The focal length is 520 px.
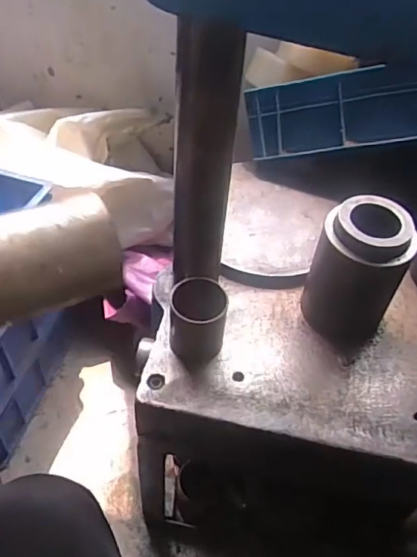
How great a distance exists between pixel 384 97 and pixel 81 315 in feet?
2.51

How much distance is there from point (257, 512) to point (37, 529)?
544 millimetres

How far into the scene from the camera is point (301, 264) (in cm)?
75.4

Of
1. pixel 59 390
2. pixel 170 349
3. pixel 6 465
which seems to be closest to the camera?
pixel 170 349

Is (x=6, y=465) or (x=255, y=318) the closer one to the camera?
(x=255, y=318)

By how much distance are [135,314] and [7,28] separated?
2.253 feet

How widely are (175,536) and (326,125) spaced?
2.449 feet

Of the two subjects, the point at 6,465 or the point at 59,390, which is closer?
the point at 6,465

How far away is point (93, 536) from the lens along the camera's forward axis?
50.9 cm

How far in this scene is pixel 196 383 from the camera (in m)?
0.64

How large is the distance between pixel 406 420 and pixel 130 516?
22.20 inches

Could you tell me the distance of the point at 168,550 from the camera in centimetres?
90.8

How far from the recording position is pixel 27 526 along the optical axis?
48.2 centimetres

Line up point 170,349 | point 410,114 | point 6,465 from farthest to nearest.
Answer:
point 6,465 → point 410,114 → point 170,349

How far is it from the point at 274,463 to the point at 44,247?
25.42 inches

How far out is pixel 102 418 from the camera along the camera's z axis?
1.07m

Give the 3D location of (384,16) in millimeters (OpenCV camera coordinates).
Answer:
(246, -365, 721)

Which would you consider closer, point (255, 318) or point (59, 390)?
point (255, 318)

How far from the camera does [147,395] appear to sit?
623mm

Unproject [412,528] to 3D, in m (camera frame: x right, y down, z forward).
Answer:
(0.162, 0.198, 0.408)

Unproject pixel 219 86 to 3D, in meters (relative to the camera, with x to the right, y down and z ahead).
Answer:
(0.011, -0.182, 0.496)

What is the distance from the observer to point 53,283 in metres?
0.43

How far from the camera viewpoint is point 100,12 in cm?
105.7
